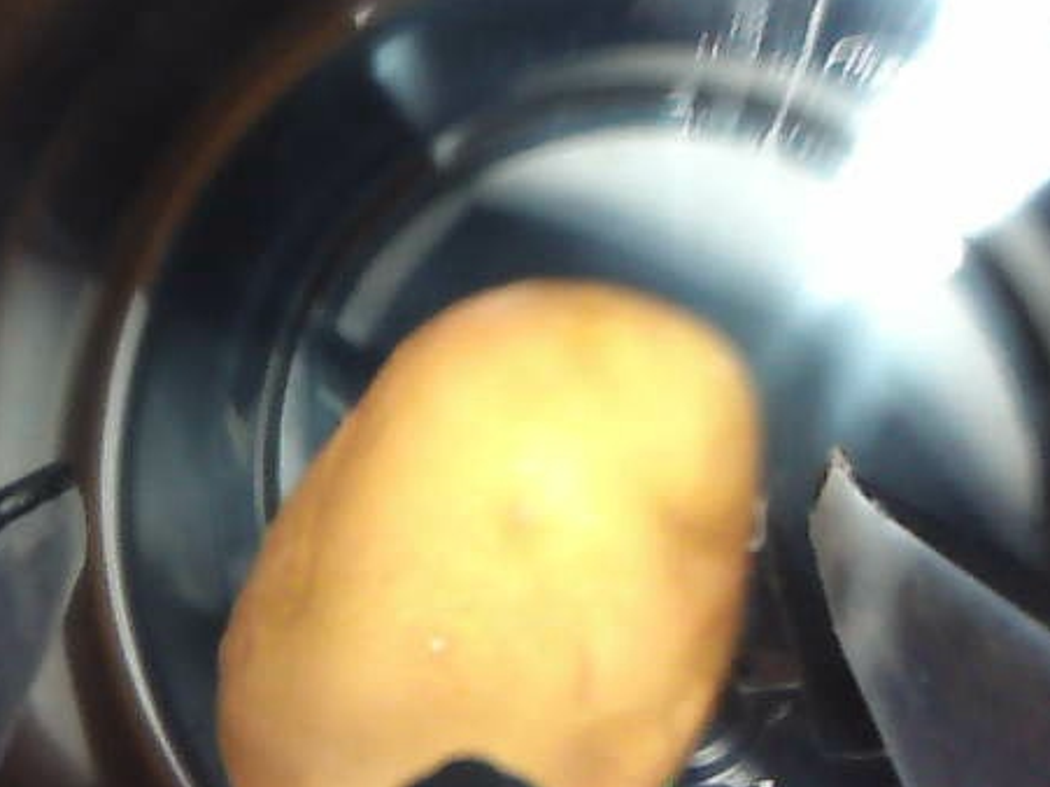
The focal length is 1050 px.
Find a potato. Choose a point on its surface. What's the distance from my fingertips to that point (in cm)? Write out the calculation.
Where the fingertips would meet: pixel (450, 490), depth ≈ 13.4 cm
Potato: pixel (504, 571), depth ≈ 11.5 cm
Forward = object depth - fingertip depth = 11.5 - 13.4 = -1.9 cm
Right of the fingertips ≈ 0.6 cm
Down from the fingertips ≈ 0.5 cm
Total distance = √(forward² + right² + down²) = √((-1.9)² + 0.6² + 0.5²) = 2.1 cm
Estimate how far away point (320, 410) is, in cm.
20.3
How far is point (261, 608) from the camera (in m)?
0.13
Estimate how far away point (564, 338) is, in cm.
12.6
